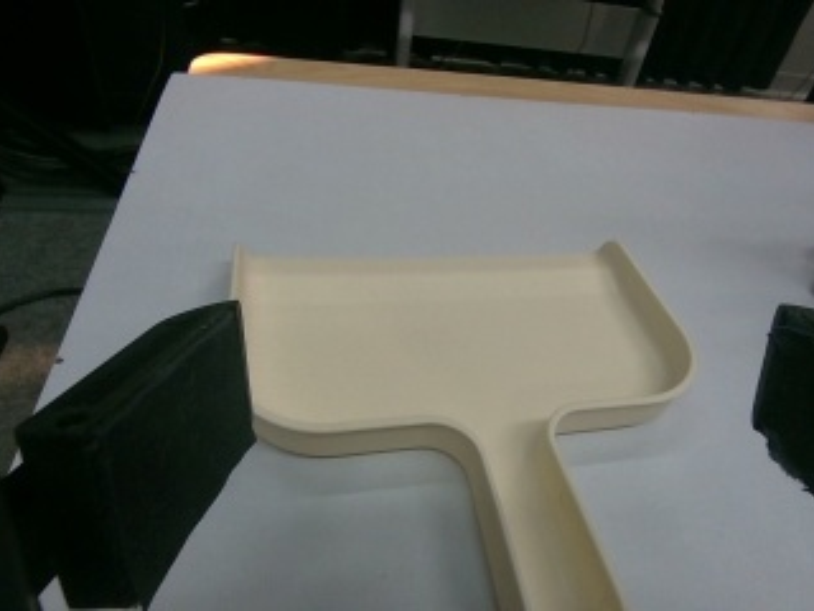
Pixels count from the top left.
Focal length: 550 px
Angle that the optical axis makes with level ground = 43°
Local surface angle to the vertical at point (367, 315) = 90°
